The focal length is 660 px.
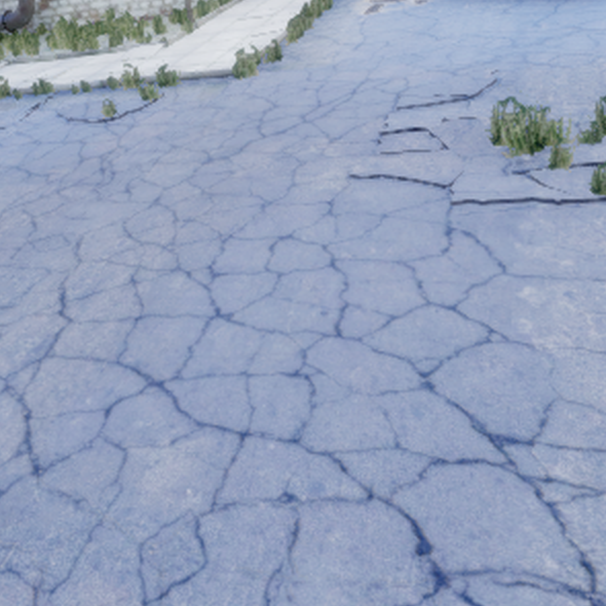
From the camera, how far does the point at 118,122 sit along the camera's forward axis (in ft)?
33.3

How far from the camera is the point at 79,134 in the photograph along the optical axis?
9898mm

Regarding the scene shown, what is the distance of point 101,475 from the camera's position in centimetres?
416

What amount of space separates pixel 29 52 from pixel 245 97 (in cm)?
1022

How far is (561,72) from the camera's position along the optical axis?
884 centimetres

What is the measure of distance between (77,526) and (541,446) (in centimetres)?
260

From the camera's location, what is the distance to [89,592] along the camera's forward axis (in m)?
3.55

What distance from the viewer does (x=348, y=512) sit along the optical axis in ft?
12.6

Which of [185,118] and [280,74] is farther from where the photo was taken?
[280,74]

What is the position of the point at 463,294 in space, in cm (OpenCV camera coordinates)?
(114, -11, 529)

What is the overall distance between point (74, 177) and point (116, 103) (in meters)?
3.23

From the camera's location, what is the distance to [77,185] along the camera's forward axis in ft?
26.5

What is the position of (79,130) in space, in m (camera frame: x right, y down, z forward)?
(-3.66, -2.81, 10.08)

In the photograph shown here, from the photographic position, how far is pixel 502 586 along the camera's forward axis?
3489 mm

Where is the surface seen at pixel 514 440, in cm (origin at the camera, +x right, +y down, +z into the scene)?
(111, 70, 415)

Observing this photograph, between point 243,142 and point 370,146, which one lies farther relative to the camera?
point 243,142

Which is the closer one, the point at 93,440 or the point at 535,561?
the point at 535,561

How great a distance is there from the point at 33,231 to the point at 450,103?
5.48 m

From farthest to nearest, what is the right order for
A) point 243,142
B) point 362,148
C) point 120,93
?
point 120,93, point 243,142, point 362,148

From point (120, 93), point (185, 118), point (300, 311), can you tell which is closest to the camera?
point (300, 311)

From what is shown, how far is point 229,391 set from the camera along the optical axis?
4.67 m

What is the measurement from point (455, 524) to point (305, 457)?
85 centimetres

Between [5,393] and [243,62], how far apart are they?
7.97m
